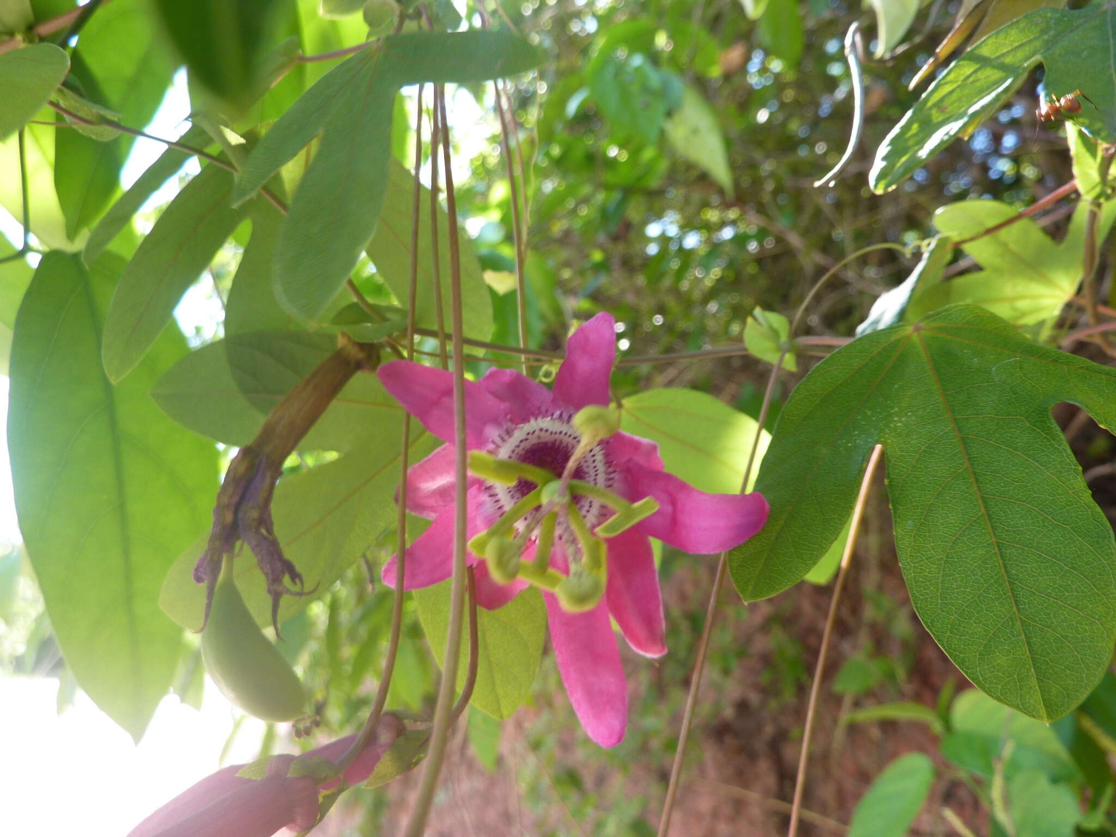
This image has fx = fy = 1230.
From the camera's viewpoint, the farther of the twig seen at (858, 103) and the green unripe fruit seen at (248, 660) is the twig.
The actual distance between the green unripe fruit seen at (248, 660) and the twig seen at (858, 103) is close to 7.7 in.
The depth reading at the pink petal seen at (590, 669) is 9.9 in.
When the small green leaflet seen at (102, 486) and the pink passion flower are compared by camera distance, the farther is the small green leaflet.
